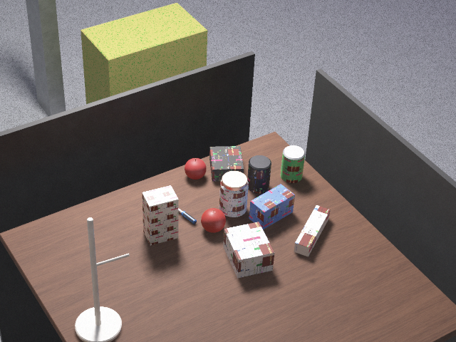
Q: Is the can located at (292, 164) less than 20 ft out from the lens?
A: Yep
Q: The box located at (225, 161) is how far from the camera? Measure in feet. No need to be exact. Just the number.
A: 10
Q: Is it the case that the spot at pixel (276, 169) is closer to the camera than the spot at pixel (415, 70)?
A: Yep
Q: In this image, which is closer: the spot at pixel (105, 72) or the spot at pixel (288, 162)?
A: spot at pixel (288, 162)
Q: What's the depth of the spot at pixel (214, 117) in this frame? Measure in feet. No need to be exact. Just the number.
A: 11
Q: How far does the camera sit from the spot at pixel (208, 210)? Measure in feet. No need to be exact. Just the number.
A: 9
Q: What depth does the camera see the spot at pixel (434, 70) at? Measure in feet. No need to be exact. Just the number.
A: 17
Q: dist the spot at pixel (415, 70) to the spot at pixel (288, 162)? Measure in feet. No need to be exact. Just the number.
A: 8
